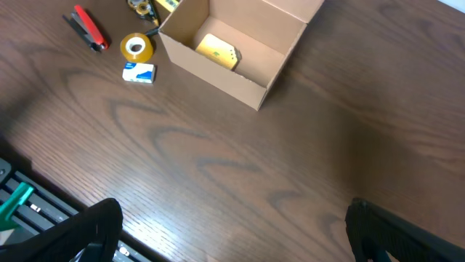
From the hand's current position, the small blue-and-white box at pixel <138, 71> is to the left.
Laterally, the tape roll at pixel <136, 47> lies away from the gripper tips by seven inches to the left.
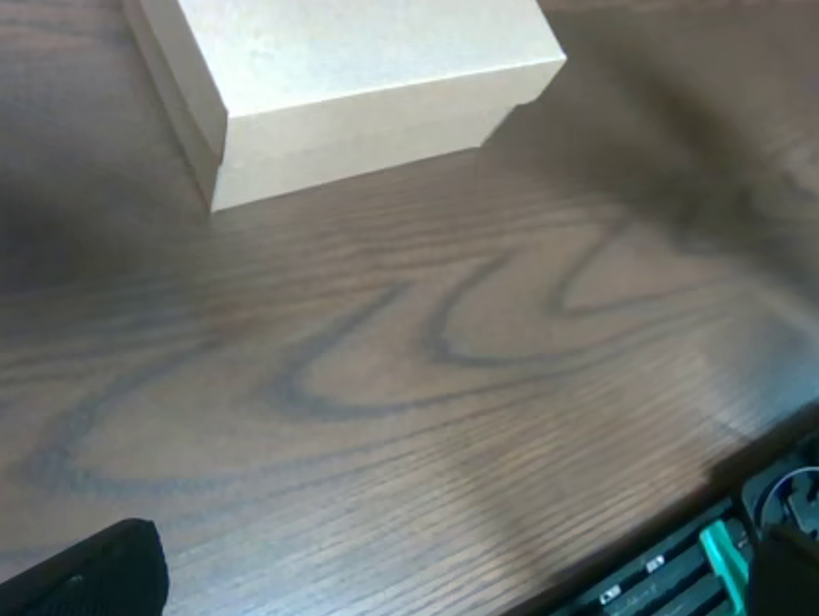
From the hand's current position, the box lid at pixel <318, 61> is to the left.
